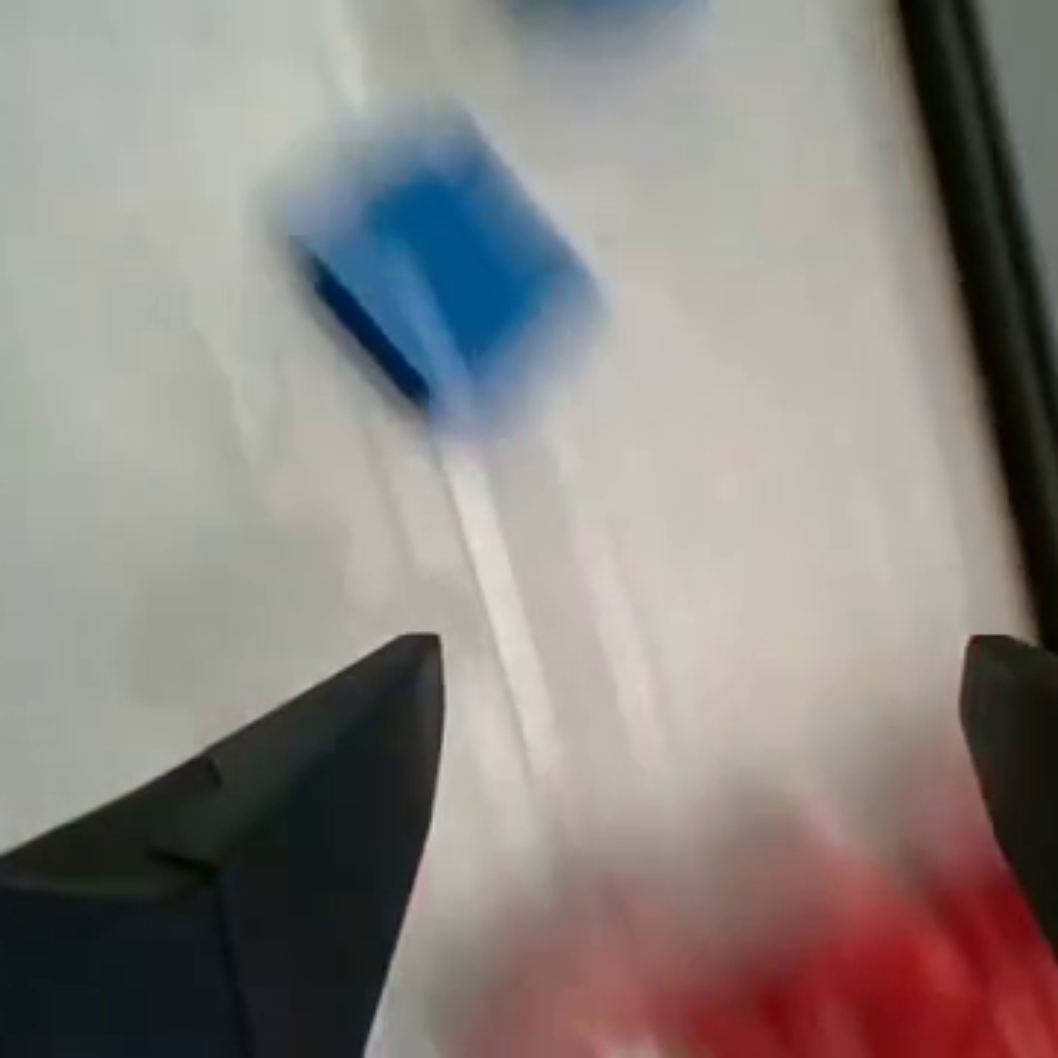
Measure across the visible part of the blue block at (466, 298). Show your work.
Real size ~ 6.2 cm
Opposite edges: (364, 171), (522, 368)
Size in pixels = sqrt((522 - 364)**2 + (368 - 171)**2) = 253 px
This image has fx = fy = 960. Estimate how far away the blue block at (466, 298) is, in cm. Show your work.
Depth = focal length * real size / size in pixels = 960 * 6.2 / 253 = 23.5 cm
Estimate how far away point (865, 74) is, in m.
0.322
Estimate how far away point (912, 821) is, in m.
0.319
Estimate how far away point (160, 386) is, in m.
0.249
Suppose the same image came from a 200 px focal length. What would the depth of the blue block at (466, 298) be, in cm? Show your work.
Depth = focal length * real size / size in pixels = 200 * 6.2 / 253 = 4.9 cm
